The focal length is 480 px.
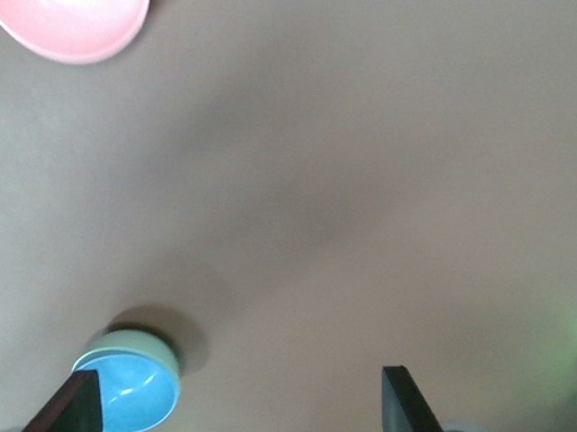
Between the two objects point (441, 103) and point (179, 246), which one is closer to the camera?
point (441, 103)

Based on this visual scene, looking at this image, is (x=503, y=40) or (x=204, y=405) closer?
(x=503, y=40)

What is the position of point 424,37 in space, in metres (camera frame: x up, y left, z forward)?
(0.155, -0.118, 0.411)

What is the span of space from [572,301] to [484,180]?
0.218 m

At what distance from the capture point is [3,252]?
0.552m

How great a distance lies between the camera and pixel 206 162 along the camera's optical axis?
483 mm

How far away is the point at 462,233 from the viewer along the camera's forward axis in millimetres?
529

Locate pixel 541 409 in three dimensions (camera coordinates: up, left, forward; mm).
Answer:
(-276, -362, 698)

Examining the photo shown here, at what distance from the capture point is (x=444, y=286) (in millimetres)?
572

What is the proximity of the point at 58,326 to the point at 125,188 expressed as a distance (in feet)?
0.809

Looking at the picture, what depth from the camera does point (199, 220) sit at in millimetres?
523

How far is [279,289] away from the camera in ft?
1.896

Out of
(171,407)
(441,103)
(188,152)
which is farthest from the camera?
(171,407)

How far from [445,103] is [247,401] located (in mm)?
498

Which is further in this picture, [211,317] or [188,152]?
[211,317]

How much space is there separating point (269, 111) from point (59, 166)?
22.8 centimetres

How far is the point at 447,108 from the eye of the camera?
44.6 cm

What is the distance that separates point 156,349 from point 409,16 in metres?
0.461

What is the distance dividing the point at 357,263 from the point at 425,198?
110mm

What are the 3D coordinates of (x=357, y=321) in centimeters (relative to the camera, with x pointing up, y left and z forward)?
(-13.2, -8.6, 60.6)

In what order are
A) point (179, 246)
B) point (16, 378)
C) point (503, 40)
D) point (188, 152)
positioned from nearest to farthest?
point (503, 40) → point (188, 152) → point (179, 246) → point (16, 378)

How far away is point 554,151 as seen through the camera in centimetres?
47.1

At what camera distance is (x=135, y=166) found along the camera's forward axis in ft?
1.595
